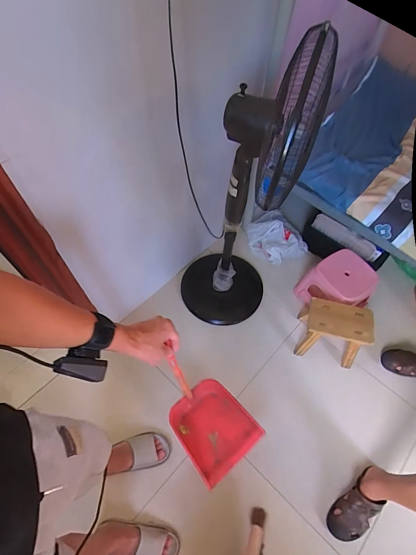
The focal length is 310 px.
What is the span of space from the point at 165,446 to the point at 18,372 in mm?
598

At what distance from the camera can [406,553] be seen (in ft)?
3.874

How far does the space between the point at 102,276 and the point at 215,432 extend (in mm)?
810

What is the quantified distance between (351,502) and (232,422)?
468 millimetres

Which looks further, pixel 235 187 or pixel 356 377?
pixel 356 377

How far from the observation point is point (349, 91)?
1644 mm

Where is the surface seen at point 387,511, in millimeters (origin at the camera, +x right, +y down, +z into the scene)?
(719, 937, 1255)

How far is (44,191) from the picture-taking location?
1.040 meters

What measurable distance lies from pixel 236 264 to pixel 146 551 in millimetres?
1178

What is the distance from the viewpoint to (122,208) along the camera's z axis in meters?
1.180

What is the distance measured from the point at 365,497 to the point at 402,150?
4.414ft

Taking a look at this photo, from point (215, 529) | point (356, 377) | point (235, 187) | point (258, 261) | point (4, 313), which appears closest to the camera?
point (4, 313)

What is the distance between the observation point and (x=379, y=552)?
1.218 m

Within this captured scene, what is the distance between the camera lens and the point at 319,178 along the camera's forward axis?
49.54 inches

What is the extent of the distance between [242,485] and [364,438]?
1.677 ft

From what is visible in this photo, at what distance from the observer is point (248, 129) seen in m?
0.854

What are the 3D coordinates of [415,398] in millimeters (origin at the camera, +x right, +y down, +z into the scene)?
(889, 519, 1339)

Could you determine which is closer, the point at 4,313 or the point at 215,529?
the point at 4,313

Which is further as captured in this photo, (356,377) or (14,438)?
(356,377)

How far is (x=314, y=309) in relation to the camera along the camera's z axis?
1243 millimetres

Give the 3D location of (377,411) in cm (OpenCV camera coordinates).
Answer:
(67.3, 53.3, 124.2)

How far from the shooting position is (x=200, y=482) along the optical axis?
50.06 inches

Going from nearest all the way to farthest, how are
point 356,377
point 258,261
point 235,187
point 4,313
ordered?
point 4,313
point 235,187
point 356,377
point 258,261
